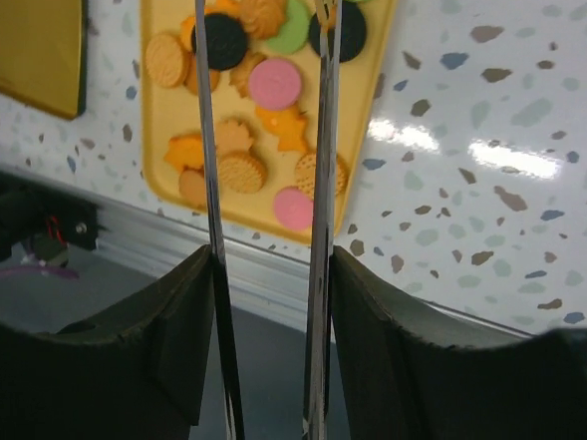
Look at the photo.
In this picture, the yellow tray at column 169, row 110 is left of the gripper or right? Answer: left
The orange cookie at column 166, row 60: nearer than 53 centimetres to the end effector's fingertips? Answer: Yes
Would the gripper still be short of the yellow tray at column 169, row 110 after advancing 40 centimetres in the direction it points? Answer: No
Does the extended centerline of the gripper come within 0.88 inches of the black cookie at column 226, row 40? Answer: No
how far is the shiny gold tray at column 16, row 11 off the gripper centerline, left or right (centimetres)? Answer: 27.3 left
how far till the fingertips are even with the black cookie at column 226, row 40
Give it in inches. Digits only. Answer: 9.0
